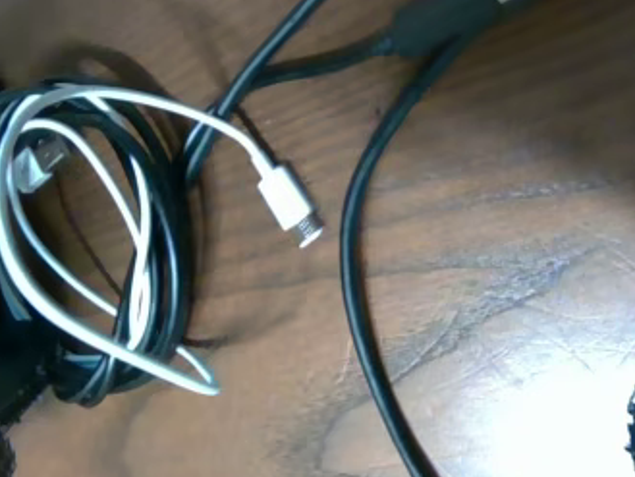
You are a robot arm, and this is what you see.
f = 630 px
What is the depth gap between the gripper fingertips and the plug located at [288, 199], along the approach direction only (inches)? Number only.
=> 4.0
